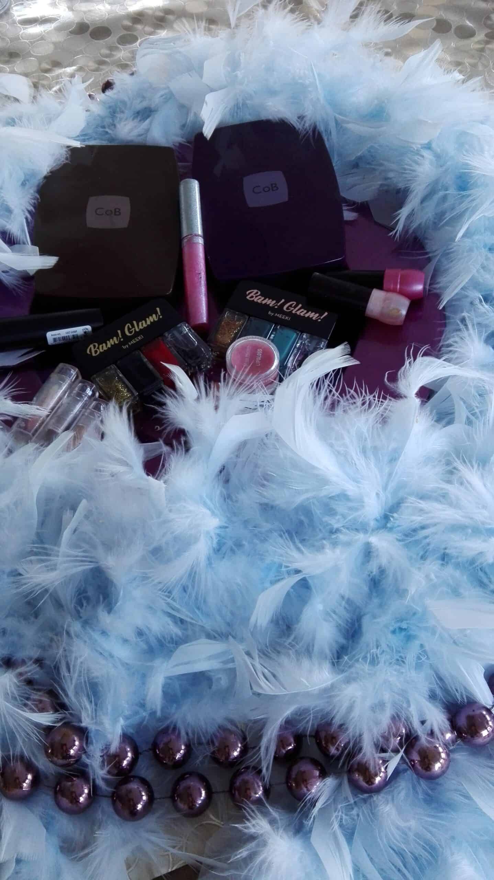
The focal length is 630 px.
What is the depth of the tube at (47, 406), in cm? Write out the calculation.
Edge pixels: (73, 366), (16, 441)
True size ~ 5.8 cm
Apparent size = sqrt((73 - 16)**2 + (441 - 366)**2) = 94 px
Distance from the camera = focal length * true size / apparent size = 630 * 5.8 / 94 = 38.9 cm
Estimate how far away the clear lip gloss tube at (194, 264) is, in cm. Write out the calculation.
Edge pixels: (188, 178), (198, 331)
True size ~ 10.7 cm
Apparent size = sqrt((198 - 188)**2 + (331 - 178)**2) = 153 px
Distance from the camera = focal length * true size / apparent size = 630 * 10.7 / 153 = 44.1 cm
